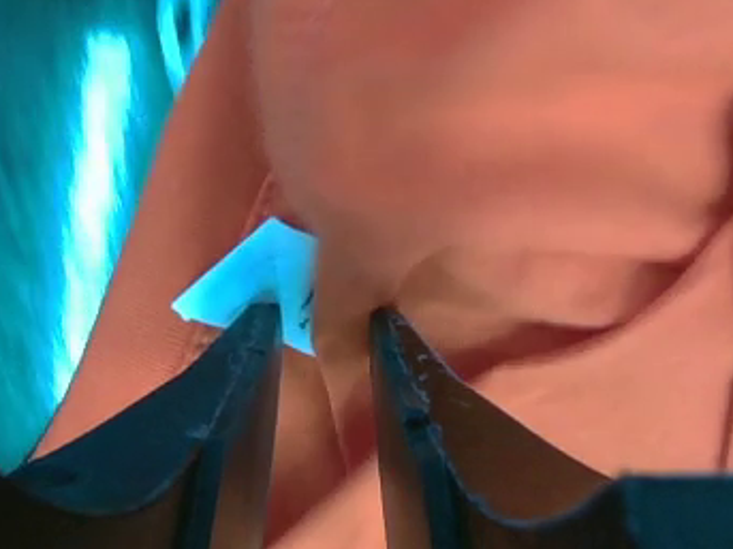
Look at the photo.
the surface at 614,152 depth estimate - 0.140 meters
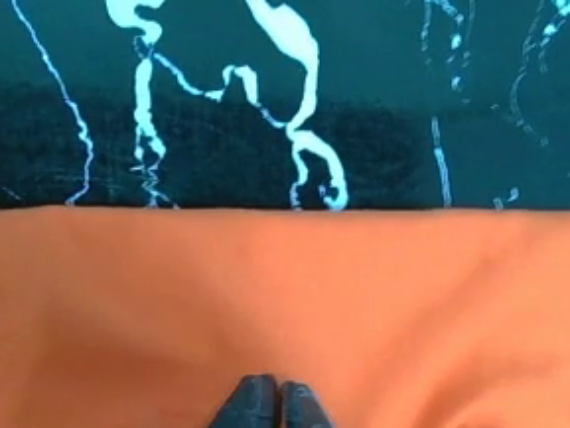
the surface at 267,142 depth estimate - 0.231 meters
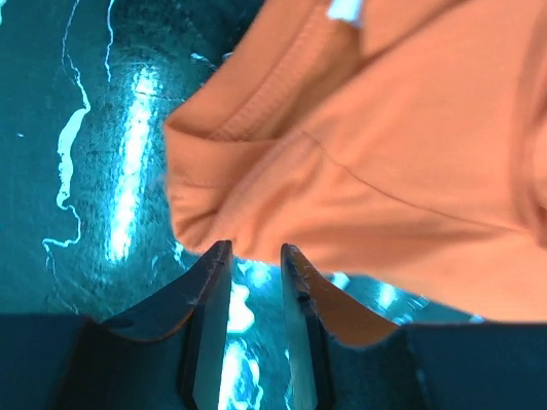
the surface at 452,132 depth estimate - 0.176 meters
